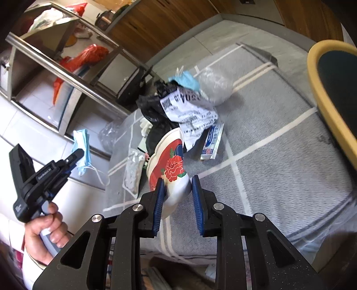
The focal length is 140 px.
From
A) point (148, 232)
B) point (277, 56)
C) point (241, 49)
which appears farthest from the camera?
point (277, 56)

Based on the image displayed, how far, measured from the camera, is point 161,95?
16.8cm

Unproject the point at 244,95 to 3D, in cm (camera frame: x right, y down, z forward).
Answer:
(10.5, -8.4, 19.1)

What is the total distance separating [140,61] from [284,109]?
3.061 ft

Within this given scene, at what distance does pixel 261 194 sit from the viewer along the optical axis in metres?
0.122

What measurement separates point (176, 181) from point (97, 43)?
5.808 feet

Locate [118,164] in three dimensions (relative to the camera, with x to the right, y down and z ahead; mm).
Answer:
(-174, 48, 366)

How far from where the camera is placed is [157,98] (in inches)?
6.69

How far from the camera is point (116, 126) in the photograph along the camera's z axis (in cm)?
72.2

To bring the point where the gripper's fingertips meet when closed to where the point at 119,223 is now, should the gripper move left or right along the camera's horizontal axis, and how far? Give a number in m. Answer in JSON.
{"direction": "left", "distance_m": 0.033}

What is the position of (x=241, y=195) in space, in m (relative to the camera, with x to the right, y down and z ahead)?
(0.071, 0.055, 0.136)

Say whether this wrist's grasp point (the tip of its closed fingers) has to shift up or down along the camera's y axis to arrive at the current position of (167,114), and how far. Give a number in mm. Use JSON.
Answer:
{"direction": "up", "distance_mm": 79}

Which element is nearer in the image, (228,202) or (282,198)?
(282,198)

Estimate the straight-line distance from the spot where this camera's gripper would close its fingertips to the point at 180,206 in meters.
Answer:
0.068

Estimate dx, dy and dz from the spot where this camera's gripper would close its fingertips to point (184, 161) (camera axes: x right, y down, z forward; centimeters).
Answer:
(0.8, -1.4, 8.8)

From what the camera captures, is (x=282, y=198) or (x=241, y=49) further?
(x=241, y=49)

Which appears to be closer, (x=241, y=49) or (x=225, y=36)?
(x=241, y=49)

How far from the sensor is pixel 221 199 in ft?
0.491

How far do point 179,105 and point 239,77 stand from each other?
0.455 ft

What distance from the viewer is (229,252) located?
0.043 m

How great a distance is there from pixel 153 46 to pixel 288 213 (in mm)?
1779

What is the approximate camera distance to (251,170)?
0.141 meters

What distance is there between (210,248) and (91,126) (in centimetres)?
88.1

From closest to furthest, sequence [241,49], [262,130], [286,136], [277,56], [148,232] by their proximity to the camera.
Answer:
[148,232] < [286,136] < [262,130] < [241,49] < [277,56]

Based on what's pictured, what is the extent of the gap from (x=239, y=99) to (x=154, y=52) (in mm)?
1622

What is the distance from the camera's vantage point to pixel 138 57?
1.377 metres

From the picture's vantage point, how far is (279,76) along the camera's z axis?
0.153 meters
